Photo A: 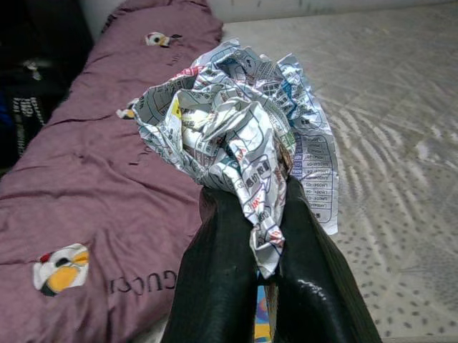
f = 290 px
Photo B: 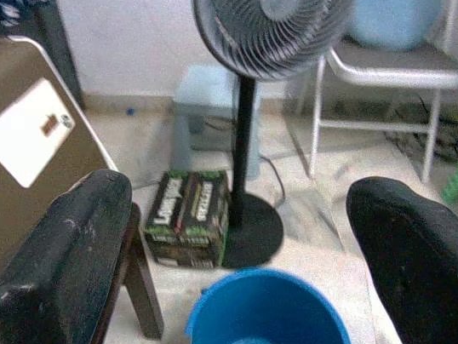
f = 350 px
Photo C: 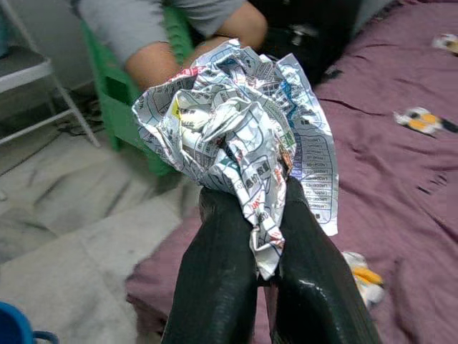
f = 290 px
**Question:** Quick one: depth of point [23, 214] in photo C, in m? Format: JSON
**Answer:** {"result_m": 1.005}

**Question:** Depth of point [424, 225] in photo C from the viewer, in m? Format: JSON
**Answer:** {"result_m": 0.411}

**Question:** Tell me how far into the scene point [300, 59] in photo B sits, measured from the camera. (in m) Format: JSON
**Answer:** {"result_m": 0.578}

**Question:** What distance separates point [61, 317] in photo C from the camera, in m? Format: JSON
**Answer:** {"result_m": 0.782}

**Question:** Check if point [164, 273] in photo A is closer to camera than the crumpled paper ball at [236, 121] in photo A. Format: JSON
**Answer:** {"result": false}

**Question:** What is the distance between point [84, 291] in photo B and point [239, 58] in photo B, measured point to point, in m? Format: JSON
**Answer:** {"result_m": 0.538}

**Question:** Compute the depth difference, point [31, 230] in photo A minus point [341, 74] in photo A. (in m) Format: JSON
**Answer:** {"result_m": -0.365}

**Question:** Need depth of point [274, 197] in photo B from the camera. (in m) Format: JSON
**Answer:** {"result_m": 1.139}

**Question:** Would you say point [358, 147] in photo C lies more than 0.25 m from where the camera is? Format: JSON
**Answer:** {"result": true}

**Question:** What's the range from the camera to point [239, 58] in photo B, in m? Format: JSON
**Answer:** {"result_m": 0.563}

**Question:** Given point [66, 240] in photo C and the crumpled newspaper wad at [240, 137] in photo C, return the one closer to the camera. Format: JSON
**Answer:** {"result": "crumpled newspaper wad at [240, 137] in photo C"}

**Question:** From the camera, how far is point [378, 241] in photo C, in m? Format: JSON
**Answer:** {"result_m": 0.398}

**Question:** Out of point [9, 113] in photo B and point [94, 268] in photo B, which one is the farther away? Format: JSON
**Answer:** {"result": "point [9, 113] in photo B"}

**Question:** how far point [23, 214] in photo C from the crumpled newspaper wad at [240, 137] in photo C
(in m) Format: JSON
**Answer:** {"result_m": 1.180}

